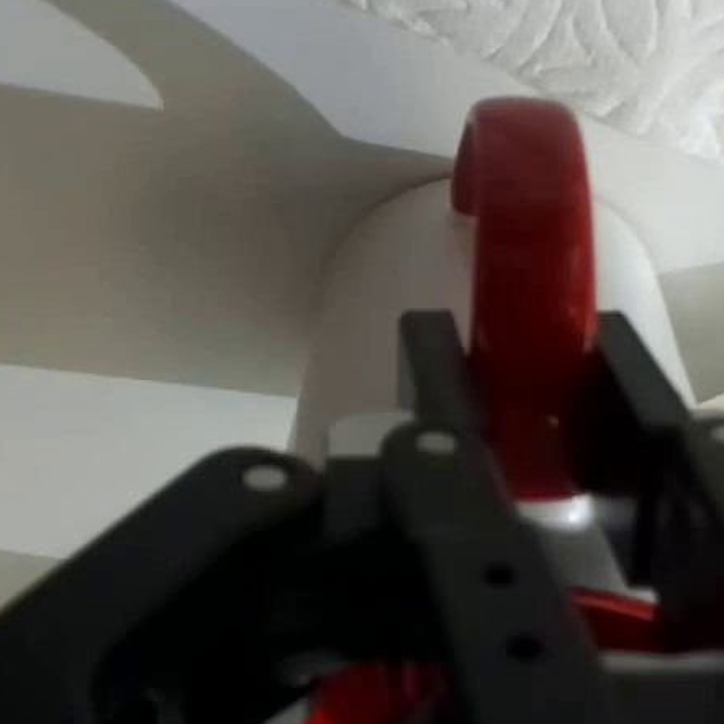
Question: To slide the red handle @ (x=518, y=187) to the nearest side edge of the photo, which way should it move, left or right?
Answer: right

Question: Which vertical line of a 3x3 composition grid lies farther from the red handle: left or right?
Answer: left

